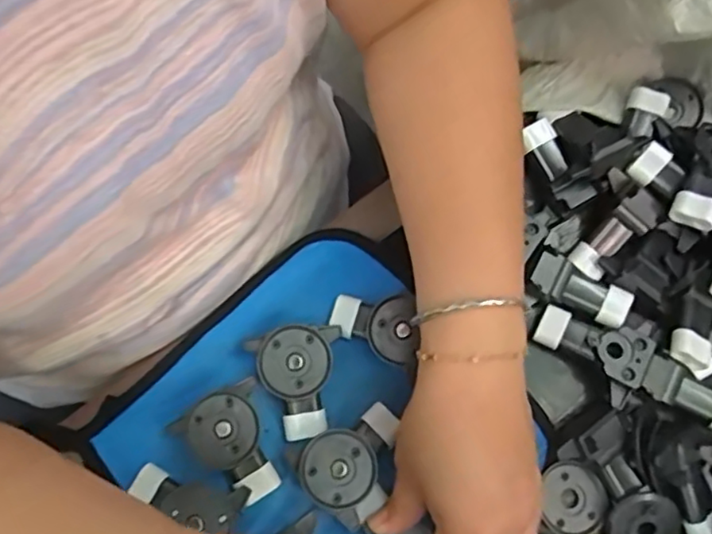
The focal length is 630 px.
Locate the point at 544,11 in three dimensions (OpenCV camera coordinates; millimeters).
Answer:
(131, -177, 433)

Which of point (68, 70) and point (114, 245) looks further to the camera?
point (114, 245)

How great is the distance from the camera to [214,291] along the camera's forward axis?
14.63 inches

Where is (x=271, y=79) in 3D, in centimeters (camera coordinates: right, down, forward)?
(-4.1, -9.1, 30.4)

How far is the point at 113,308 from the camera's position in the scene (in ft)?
1.161

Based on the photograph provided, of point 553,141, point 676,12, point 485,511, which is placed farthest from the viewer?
point 553,141

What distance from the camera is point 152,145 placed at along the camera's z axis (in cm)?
27.2

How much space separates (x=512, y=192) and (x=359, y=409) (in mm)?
158

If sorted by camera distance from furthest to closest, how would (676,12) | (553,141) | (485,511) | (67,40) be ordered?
1. (553,141)
2. (676,12)
3. (485,511)
4. (67,40)

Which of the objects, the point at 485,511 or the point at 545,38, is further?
the point at 545,38

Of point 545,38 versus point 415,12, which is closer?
point 415,12

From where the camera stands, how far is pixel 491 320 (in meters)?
0.292

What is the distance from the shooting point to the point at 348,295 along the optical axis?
39.1 cm

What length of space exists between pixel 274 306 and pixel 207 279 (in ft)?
0.151

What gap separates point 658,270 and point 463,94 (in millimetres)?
186

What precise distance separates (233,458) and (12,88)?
22.2cm

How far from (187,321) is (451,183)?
17.7cm

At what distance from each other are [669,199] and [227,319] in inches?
11.22

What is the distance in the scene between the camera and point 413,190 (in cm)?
32.3

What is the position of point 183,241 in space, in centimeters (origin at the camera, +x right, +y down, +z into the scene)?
(-9.8, -1.5, 35.7)

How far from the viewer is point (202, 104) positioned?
0.277m

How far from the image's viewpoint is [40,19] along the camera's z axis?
217 mm

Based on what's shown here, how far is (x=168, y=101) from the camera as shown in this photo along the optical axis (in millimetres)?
264
